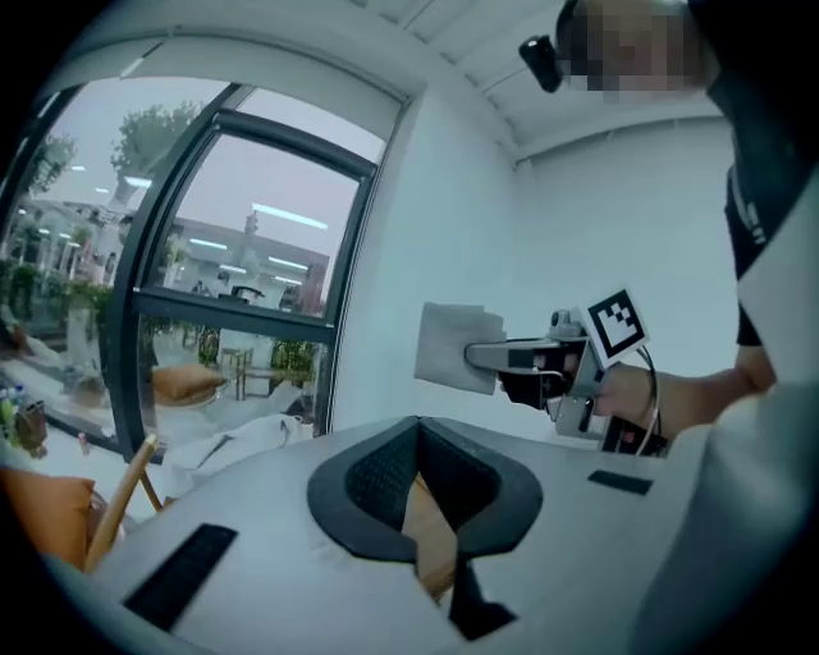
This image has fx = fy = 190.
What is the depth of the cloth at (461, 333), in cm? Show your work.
Physical size ≈ 10.2 cm
Edges: (451, 386), (467, 305)
Size in pixels = √((467 − 451)² + (386 − 305)²) = 83 px
Depth = focal length × physical size / size in pixels = 190 × 10.2 / 83 = 23.3 cm
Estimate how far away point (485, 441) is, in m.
0.074
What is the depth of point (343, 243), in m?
0.780
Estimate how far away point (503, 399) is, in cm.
98.7
